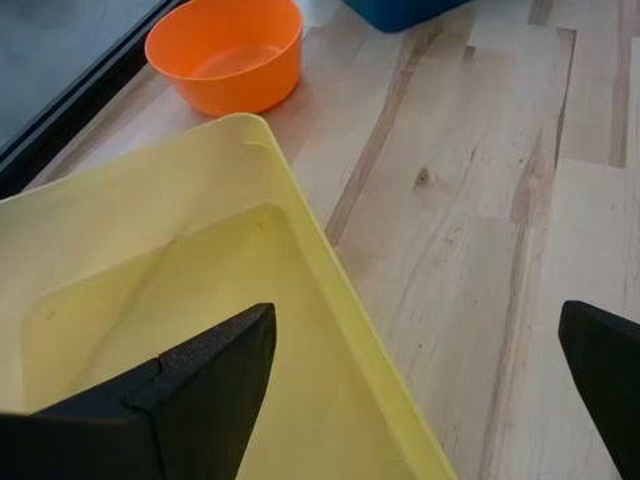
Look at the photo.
- If we only count the gripper's forward direction, how far is the yellow container near column 111, row 262 from the fingertips? [centimetres] Reply in plain English.
- Approximately 15cm.
- In order to align with the yellow container near column 111, row 262, should the arm translate left or right? Reply in plain English.
- Easy: left.
